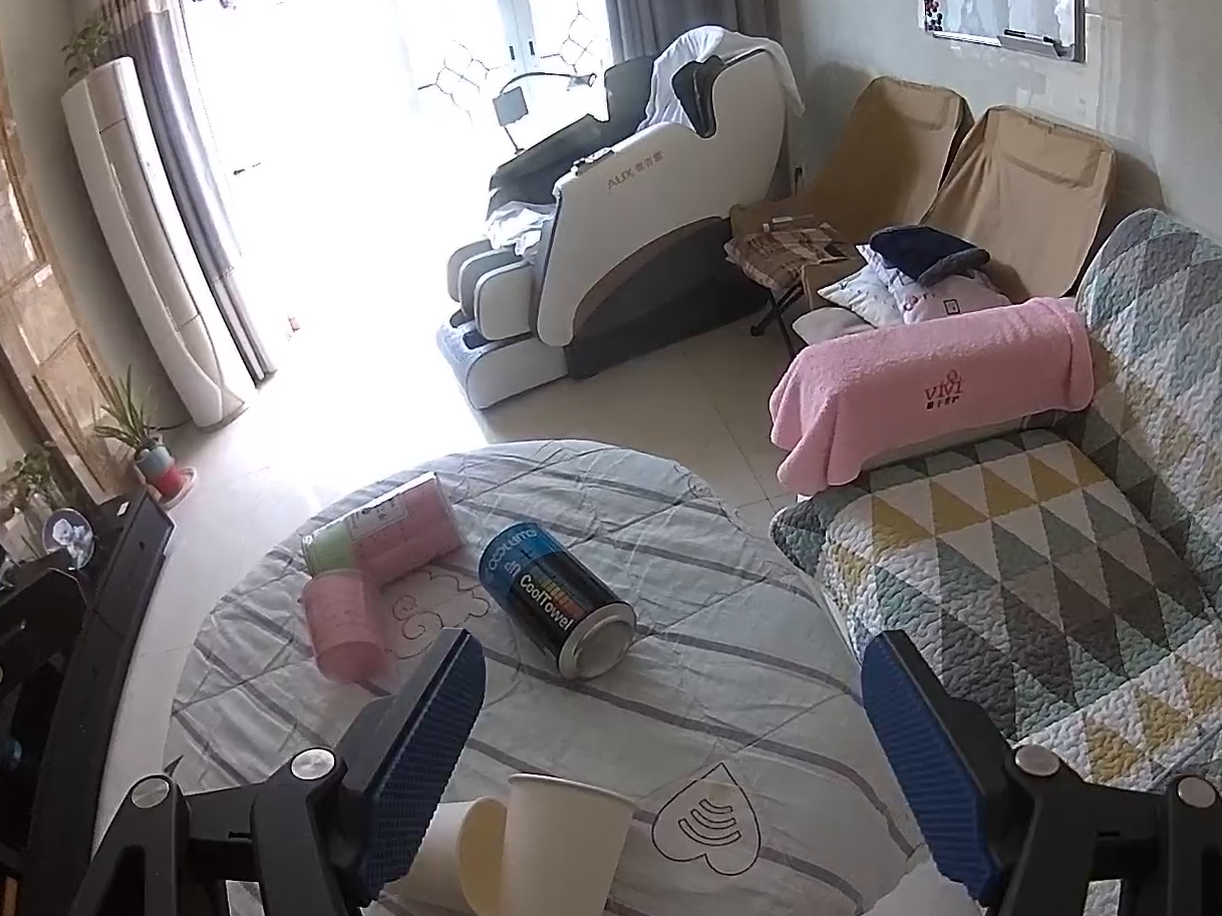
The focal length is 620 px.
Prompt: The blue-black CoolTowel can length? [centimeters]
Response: 12.5

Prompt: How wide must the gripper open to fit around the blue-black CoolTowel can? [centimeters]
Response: 5.8

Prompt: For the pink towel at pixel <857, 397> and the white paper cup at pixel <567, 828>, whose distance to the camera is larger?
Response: pink towel

